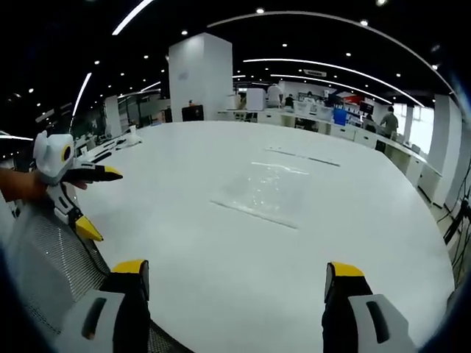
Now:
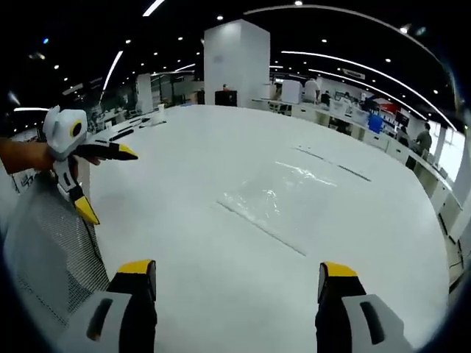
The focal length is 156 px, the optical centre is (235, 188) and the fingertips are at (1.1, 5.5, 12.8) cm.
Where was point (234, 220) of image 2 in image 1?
[227, 212]
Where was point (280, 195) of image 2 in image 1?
[262, 187]
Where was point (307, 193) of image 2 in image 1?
[286, 183]
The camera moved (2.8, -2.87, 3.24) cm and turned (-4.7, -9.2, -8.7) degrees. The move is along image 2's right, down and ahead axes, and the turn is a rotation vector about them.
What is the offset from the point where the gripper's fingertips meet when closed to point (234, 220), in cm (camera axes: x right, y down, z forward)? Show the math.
In image 1: (227, 212)
Lens distortion: small
Corrected for the turn = (227, 212) rotated by (4.7, 9.2, 8.7) degrees = (249, 200)
Disparity in y = 200 − 220 = -20 px
Pixels from centre = 200 − 188 = 12 px
Depth = (focal length × move down − pixels from centre × move ahead) ÷ disparity = (156 × (-2.87) − 12 × 3.24) ÷ (-20) = (-447.72 − 38.88) ÷ (-20) = -486.6 ÷ (-20) = 24.3 cm
Right of the camera = (x − centre x) × depth ÷ focal length = (234 − 235) × 24.3 ÷ 156 = -0.2 cm
Down from the camera = (y − centre y) × depth ÷ focal length = (220 − 188) × 24.3 ÷ 156 = 5.0 cm
Offset = (right, down, depth) − fingertips = (-0.2, 5.0, 24.3) − (1.1, 5.5, 12.8) = (-1.3, -0.5, 11.5) cm
Would the fingertips close on that exact spot? no
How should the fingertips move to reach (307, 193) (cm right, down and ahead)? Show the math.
In image 1: (286, 183)
Lens distortion: too large to triangulate
Depth by eye ≈ 29.6 cm
Right of the camera ≈ 14.6 cm
Down from the camera ≈ 1.0 cm
Offset = (right, down, depth) − fingertips = (14.6, 1.0, 29.6) − (1.1, 5.5, 12.8) = (13.5, -4.5, 16.8) cm
Would the fingertips close on that exact spot? no
